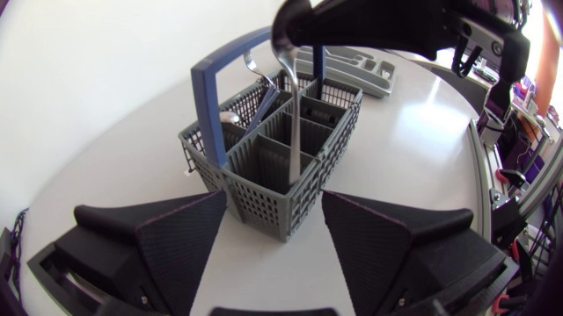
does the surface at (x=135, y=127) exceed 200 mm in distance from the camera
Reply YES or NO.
YES
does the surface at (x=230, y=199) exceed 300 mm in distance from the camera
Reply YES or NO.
NO
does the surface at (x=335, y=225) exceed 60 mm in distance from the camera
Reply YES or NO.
YES
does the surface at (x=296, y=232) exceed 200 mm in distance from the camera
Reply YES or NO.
YES
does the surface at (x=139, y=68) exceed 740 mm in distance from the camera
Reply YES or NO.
NO
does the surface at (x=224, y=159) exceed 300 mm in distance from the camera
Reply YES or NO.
NO
